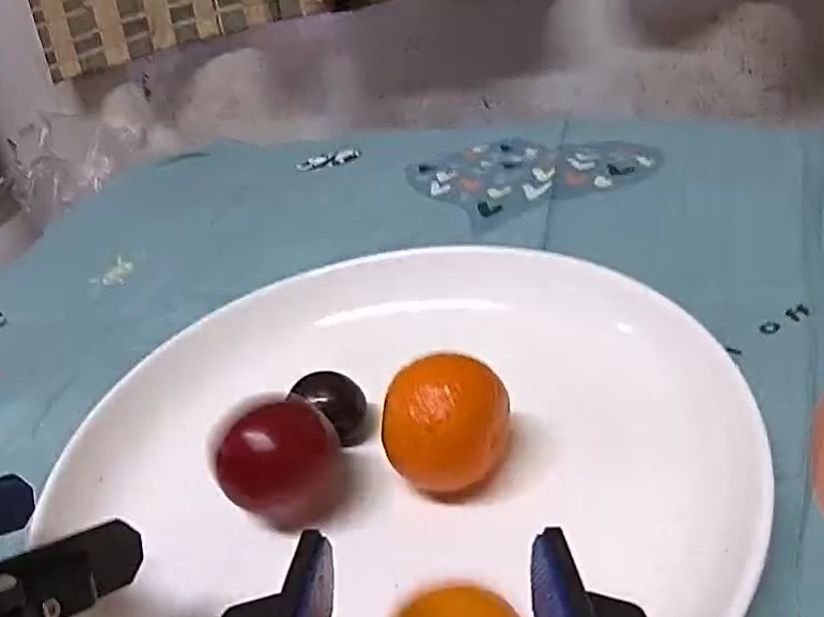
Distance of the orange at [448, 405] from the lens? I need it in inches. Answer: 8.1 in.
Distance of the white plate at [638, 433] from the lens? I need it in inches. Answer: 8.8 in.
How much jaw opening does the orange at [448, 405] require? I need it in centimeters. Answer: 4.1 cm.
